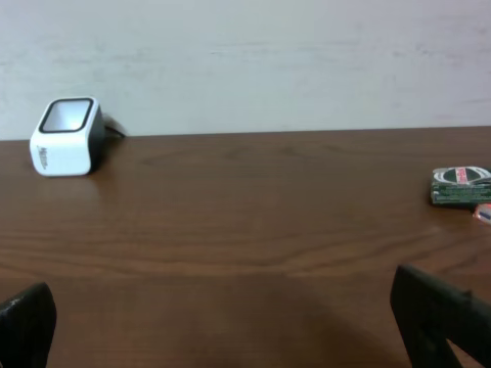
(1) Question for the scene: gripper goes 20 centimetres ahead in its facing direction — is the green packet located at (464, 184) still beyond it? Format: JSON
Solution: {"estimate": true}
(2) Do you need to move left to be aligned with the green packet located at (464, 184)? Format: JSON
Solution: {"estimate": false}
